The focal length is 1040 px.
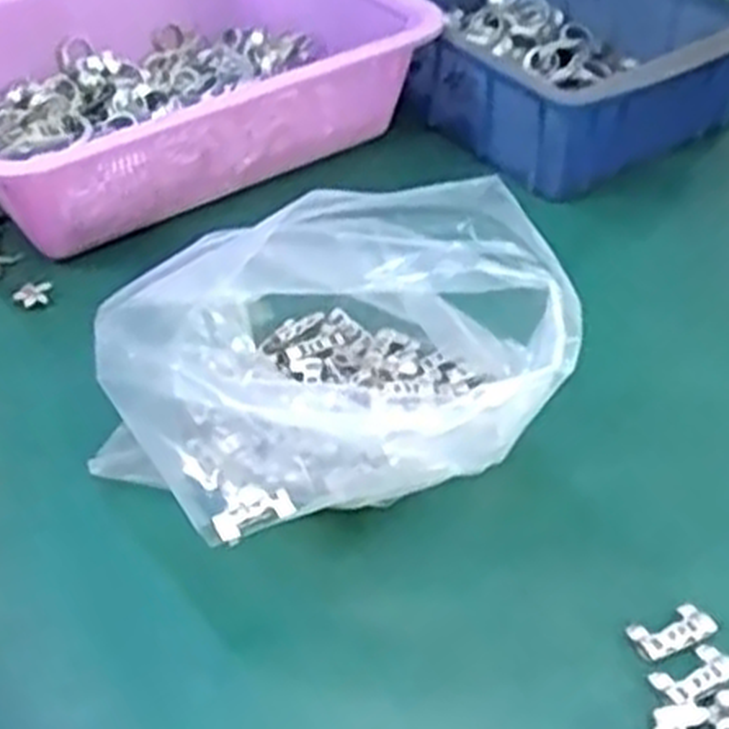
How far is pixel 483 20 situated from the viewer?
758mm

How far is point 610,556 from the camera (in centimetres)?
43.0

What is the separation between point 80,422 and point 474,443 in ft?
0.651

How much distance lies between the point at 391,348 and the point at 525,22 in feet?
1.130

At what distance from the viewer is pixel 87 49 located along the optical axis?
69.7 centimetres

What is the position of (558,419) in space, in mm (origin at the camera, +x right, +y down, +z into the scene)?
(88, 25, 487)

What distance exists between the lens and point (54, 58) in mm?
689

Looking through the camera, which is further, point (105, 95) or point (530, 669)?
point (105, 95)

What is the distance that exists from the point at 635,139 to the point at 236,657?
40.2 centimetres

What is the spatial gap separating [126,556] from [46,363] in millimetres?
131

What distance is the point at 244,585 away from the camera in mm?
413

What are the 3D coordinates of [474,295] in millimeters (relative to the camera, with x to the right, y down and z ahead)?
(42, -27, 411)

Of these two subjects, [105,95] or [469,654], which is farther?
[105,95]

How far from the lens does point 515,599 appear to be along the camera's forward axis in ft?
1.352

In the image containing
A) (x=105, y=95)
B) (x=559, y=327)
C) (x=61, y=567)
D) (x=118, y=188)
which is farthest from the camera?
(x=105, y=95)

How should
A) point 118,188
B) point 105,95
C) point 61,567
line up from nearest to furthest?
point 61,567, point 118,188, point 105,95

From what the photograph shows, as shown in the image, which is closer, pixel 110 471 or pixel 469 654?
pixel 469 654

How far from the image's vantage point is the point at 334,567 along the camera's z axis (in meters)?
0.420

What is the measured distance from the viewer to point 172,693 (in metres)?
0.376

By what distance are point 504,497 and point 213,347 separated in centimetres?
14.4

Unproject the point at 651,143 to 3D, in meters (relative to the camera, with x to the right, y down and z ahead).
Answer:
(0.171, -0.133, 0.645)

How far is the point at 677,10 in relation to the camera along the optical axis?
2.301 feet

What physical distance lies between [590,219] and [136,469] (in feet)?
1.000
